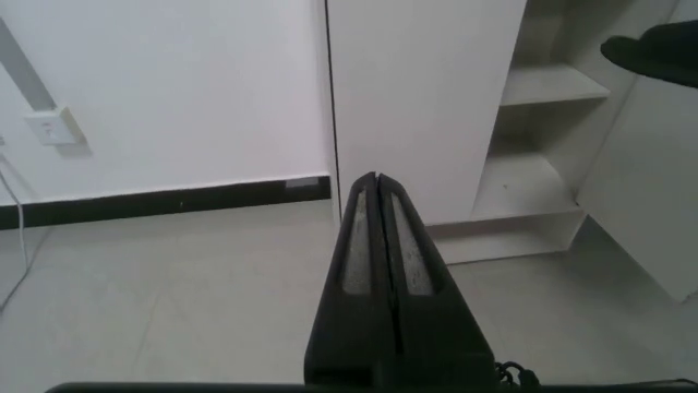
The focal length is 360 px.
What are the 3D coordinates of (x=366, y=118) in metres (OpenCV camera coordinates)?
(0.024, -0.099, 0.431)

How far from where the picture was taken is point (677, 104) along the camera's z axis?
0.415 m

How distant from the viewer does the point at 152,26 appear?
0.545 meters

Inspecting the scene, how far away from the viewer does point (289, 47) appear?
58.1 cm

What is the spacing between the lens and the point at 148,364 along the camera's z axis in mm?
525

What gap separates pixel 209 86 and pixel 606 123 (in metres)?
0.625

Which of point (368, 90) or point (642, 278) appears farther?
point (642, 278)

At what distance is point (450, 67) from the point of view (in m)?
0.404

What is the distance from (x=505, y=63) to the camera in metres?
0.407

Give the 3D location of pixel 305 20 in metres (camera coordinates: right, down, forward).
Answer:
(-0.065, -0.286, 0.561)

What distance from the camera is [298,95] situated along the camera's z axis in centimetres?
63.0

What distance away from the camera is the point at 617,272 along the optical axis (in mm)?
627

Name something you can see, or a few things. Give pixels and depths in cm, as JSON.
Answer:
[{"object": "cabinet", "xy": [426, 98], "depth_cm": 42.4}]

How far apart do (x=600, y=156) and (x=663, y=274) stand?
0.586 ft

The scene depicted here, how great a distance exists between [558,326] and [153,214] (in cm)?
77.5

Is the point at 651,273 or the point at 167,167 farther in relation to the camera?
the point at 167,167

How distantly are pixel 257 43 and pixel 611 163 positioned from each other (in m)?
0.569
